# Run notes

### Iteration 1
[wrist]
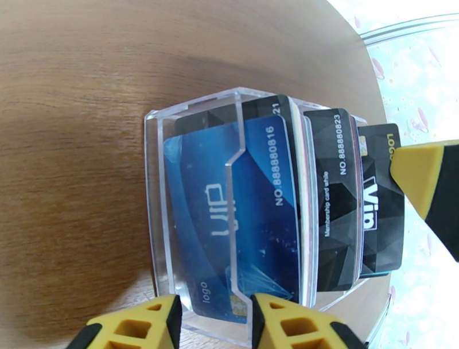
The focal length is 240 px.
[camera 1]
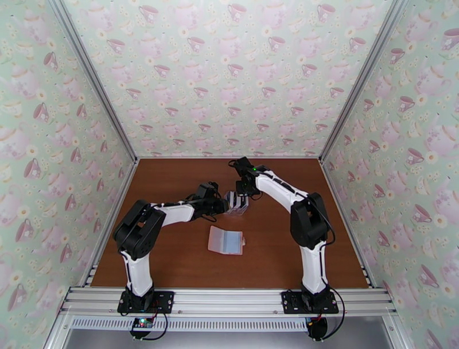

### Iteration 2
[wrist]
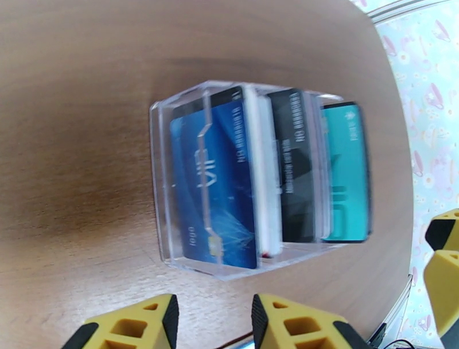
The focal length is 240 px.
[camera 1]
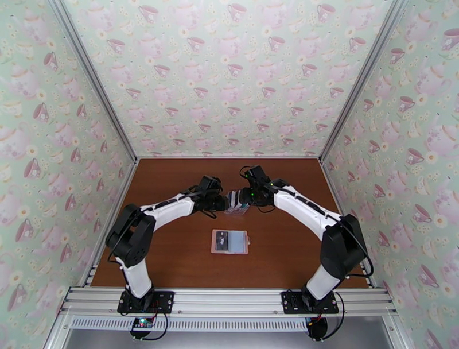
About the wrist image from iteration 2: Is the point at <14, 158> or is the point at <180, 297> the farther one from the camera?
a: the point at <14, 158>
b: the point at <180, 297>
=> b
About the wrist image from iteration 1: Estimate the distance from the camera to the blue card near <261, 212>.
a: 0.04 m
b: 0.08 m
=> b
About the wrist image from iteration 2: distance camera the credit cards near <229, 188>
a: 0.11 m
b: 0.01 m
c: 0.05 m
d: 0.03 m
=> a
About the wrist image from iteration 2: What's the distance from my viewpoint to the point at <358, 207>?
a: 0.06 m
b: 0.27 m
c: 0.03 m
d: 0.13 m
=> d
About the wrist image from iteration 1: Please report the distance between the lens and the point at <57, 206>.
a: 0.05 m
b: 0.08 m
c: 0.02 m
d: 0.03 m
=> b
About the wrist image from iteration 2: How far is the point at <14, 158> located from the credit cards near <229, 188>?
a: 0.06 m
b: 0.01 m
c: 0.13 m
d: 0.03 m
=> c
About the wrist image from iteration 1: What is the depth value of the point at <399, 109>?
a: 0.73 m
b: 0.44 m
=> b
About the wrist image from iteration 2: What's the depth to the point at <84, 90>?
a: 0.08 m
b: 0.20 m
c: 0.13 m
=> c
